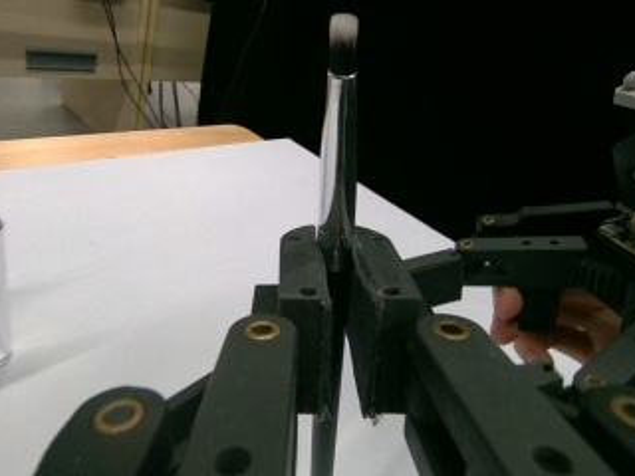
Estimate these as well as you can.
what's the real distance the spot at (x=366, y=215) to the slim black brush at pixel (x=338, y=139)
424 mm
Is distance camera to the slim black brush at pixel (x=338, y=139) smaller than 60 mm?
no
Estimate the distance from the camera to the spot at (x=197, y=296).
306 mm
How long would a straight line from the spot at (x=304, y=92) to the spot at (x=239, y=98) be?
232 mm
